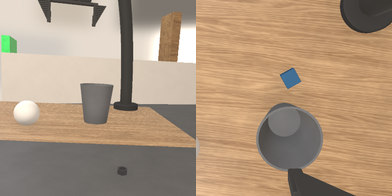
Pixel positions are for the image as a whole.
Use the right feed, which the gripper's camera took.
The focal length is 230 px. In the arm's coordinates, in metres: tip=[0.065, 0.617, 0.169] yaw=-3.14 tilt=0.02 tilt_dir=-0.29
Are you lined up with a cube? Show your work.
Cube: pixel (290, 78)
Going straight down, the gripper lands at: (243, 103)
Offset right in the image ~ 0.078 m
Offset up in the image ~ 0.045 m
Image right, in the arm's axes = (cos(yaw), sin(yaw)) = (cos(-3.14), sin(-3.14)) = (-1.000, -0.002)
Image up, in the arm's axes = (-sin(yaw), cos(yaw)) = (0.002, -1.000)
Move = offset right * image right + offset up * image up = 0.078 * (-1.000, -0.002) + 0.045 * (0.002, -1.000) = (-0.078, -0.045) m
Target = tip + move = (0.065, 0.617) + (-0.078, -0.045) = (-0.013, 0.572) m
Distance to move = sqrt((-0.078)**2 + (-0.045)**2) = 0.090 m
Lined up (within 0.02 m)? 0.090 >= 0.02, so no
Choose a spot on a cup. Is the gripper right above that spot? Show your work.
Cup: pixel (289, 137)
Going straight down, the gripper lands at: (243, 103)
Offset right in the image ~ 0.079 m
Offset up in the image ~ -0.058 m
Image right, in the arm's axes = (cos(yaw), sin(yaw)) = (cos(-3.14), sin(-3.14)) = (-1.000, -0.002)
Image up, in the arm's axes = (-sin(yaw), cos(yaw)) = (0.002, -1.000)
Move = offset right * image right + offset up * image up = 0.079 * (-1.000, -0.002) + (-0.058) * (0.002, -1.000) = (-0.079, 0.058) m
Target = tip + move = (0.065, 0.617) + (-0.079, 0.058) = (-0.014, 0.675) m
Distance to move = sqrt((-0.079)**2 + 0.058**2) = 0.098 m
Lined up (within 0.02 m)? 0.098 >= 0.02, so no
